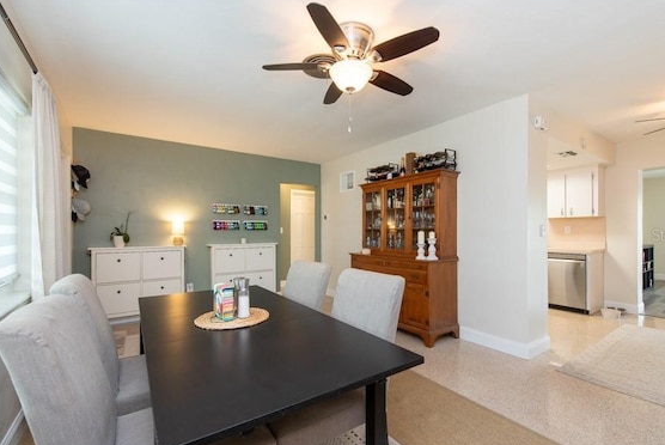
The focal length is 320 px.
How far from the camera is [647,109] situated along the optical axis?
3.22 metres

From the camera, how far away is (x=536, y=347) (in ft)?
9.53

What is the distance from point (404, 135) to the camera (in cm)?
414

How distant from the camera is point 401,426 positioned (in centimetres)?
186

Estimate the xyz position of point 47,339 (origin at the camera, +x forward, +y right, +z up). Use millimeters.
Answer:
(855, -764, -314)

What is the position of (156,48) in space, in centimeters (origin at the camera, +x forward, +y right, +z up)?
(225, -121, 119)

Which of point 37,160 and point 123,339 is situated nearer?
point 37,160

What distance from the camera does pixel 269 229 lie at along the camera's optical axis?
5.32m

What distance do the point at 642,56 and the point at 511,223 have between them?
1.48m

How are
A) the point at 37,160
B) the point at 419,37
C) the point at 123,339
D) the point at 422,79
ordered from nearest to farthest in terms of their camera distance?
the point at 419,37, the point at 37,160, the point at 422,79, the point at 123,339

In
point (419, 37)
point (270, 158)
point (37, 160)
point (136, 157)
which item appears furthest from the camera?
point (270, 158)

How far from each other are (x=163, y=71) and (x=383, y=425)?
9.31ft

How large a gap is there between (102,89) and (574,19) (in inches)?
142

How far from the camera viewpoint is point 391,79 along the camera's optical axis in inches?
84.9

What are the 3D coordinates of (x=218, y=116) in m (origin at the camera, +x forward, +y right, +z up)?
(3.52, -1.24, 1.14)

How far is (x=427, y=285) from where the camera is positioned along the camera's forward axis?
3.22 metres

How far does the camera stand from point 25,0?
1.84m

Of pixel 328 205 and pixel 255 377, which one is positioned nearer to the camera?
pixel 255 377

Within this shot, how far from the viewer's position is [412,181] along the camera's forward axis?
366 centimetres

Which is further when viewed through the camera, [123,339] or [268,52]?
[123,339]

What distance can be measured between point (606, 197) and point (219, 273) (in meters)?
5.75

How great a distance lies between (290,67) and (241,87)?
3.34 feet

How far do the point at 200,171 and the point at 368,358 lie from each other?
4.29 metres
